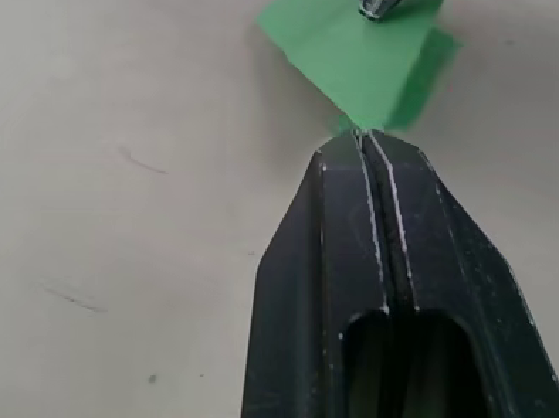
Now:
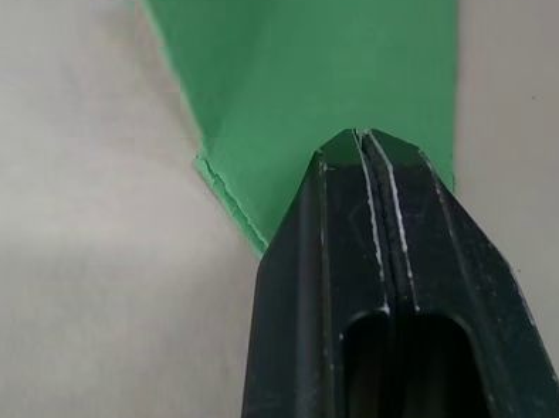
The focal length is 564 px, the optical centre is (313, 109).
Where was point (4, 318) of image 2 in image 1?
[231, 182]
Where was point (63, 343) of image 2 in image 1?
[256, 197]
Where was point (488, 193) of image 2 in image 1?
[462, 186]
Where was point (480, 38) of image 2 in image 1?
[473, 116]
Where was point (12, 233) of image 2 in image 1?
[234, 149]
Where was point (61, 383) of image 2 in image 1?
[254, 212]
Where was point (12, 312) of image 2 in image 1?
[234, 180]
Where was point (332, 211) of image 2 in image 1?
on the gripper
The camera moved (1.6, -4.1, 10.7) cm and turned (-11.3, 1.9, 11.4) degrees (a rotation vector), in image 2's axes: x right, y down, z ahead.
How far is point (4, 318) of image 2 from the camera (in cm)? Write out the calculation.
In image 1: (231, 182)
Lens distortion: small
With the camera's turn undone = (231, 182) rotated by (11.3, -1.9, -11.4) degrees = (218, 88)
Parallax in y = 88 − 318 = -230 px
Pixels from centre = 88 − 109 = -21 px
Depth = (focal length × move down − pixels from centre × move ahead) ÷ parallax = (564 × (-4.1) − (-21) × 10.7) ÷ (-230) = (-2312.4 − (-224.7)) ÷ (-230) = -2087.7 ÷ (-230) = 9.1 cm
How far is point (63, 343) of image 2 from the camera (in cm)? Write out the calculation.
In image 1: (256, 197)
Lens distortion: small
With the camera's turn undone = (256, 197) rotated by (11.3, -1.9, -11.4) degrees = (245, 97)
Parallax in y = 97 − 343 = -246 px
Pixels from centre = 97 − 109 = -12 px
Depth = (focal length × move down − pixels from centre × move ahead) ÷ parallax = (564 × (-4.1) − (-12) × 10.7) ÷ (-246) = (-2312.4 − (-128.4)) ÷ (-246) = -2184 ÷ (-246) = 8.9 cm
